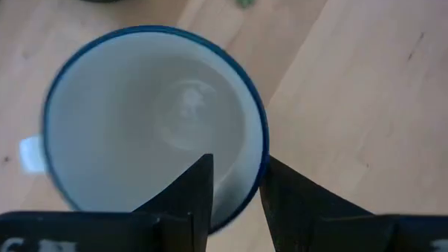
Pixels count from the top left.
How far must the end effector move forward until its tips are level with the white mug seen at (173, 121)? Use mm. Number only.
61

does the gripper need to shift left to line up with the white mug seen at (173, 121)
Yes.

